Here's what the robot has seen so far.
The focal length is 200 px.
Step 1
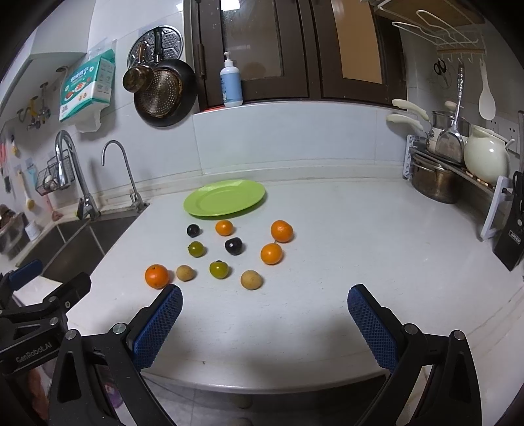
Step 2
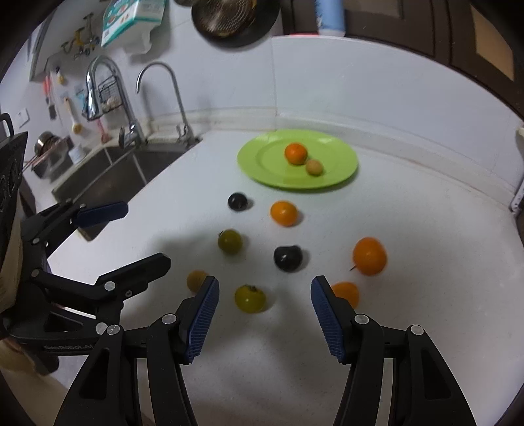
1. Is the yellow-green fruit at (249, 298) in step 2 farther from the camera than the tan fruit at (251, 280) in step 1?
no
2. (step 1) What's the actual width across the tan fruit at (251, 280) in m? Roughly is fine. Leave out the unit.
0.03
